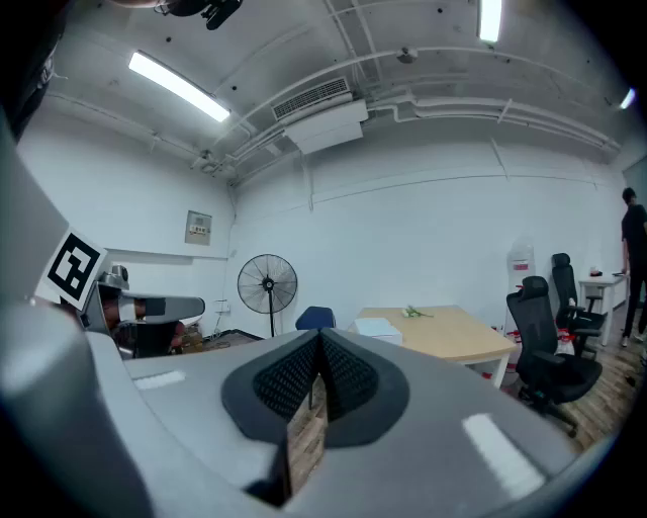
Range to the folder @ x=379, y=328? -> 0.86 m
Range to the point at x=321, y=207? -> 1.92 m
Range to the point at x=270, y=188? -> 2.35 m
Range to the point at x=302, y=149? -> 1.77 m
